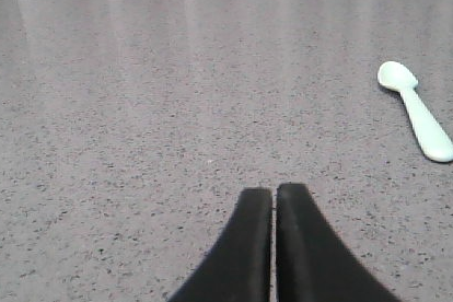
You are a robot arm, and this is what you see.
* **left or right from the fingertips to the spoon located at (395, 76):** right
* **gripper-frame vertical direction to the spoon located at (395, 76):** down
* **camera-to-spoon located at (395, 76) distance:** 48 cm
